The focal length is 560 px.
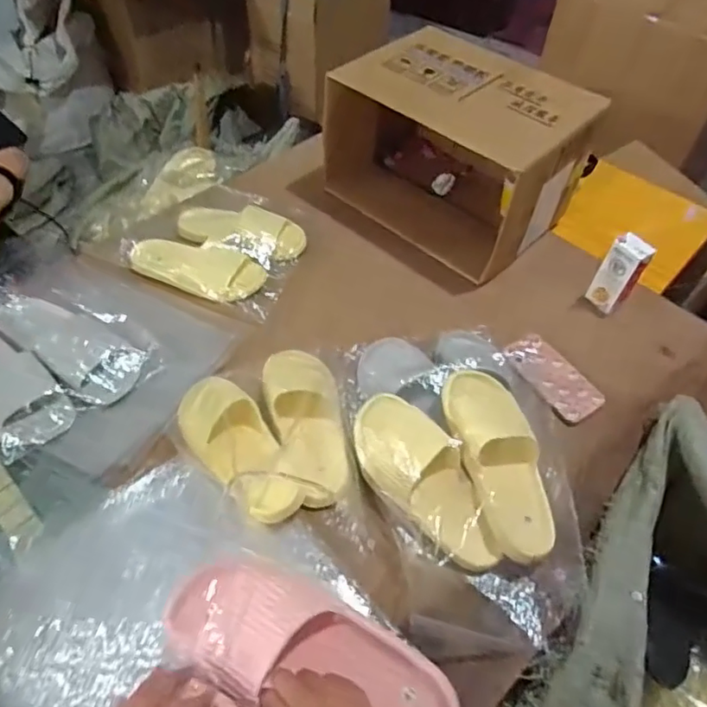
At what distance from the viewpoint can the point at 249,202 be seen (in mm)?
1020

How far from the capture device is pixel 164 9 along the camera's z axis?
1.97 meters

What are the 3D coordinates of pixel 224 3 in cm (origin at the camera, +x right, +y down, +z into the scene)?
(-44.8, -121.5, 194.5)

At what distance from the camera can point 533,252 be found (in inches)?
41.72

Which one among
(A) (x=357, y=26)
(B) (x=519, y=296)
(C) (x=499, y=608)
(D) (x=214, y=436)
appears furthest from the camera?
(A) (x=357, y=26)

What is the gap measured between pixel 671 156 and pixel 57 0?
6.776ft

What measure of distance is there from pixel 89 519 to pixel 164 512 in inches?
3.71

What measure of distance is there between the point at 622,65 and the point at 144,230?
1.51 metres

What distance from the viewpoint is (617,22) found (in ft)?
5.37

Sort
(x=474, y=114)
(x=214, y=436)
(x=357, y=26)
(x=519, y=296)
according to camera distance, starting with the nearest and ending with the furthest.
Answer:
(x=214, y=436) < (x=474, y=114) < (x=519, y=296) < (x=357, y=26)

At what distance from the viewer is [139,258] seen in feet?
3.12

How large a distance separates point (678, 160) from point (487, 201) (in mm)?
1066

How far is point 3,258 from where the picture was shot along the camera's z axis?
0.90 m

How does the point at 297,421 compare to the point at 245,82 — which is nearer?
the point at 297,421

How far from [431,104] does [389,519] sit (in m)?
0.62

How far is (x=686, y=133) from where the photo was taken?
5.567 ft

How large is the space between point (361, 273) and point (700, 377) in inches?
24.64

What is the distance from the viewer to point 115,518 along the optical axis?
0.70m

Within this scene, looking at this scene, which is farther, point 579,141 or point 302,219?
point 302,219

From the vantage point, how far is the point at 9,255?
90.4 cm

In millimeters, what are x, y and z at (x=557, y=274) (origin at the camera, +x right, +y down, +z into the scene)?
(377, -146, 1039)

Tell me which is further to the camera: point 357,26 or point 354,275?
point 357,26

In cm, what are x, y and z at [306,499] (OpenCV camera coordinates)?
(-6.0, 18.6, 71.6)
